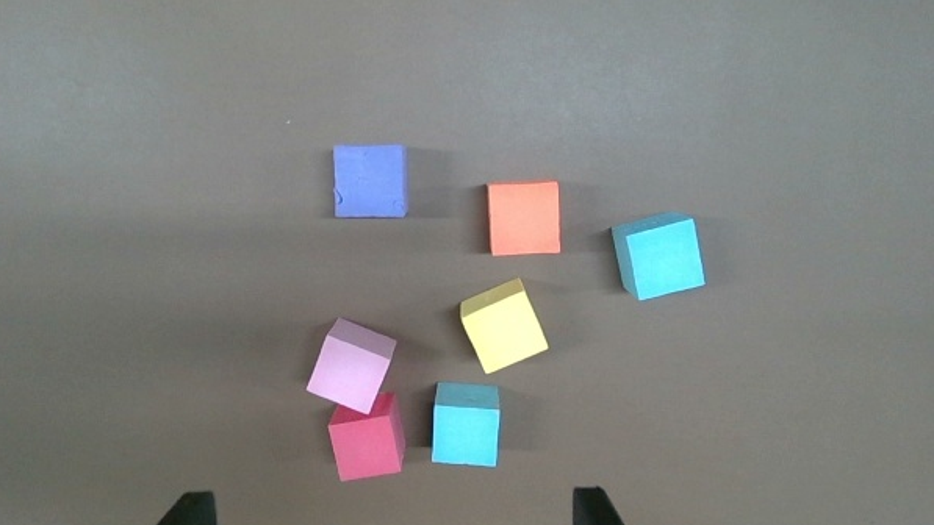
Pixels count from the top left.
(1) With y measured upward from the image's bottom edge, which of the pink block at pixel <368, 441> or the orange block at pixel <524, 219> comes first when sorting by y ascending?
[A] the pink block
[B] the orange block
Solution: A
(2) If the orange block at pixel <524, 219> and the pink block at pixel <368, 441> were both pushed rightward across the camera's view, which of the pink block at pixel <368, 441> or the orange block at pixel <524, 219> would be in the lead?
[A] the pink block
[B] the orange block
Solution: B
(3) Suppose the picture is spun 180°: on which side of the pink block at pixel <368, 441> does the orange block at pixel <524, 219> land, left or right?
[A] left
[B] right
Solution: A
